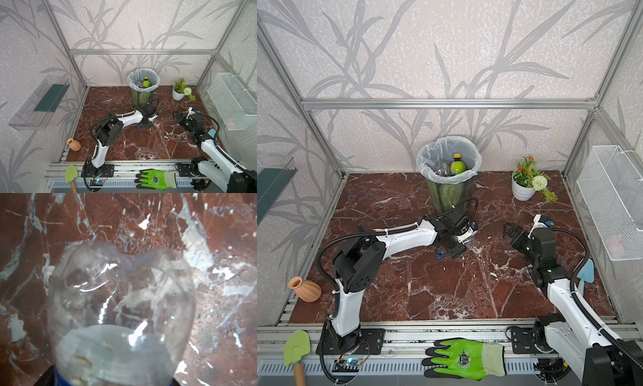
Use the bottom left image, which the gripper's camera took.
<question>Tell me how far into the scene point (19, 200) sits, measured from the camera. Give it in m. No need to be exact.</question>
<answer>0.09 meters.</answer>
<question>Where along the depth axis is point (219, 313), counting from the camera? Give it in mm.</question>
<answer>Roughly 107 millimeters.</answer>
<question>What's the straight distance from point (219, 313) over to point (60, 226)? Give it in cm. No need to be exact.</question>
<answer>Roughly 12 centimeters in a straight line.</answer>
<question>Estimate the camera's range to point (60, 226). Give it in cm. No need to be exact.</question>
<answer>About 10 centimeters.</answer>
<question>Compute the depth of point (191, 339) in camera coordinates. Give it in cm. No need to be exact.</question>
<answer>Somewhere near 11 centimeters.</answer>
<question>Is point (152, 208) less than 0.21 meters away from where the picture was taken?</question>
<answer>Yes</answer>
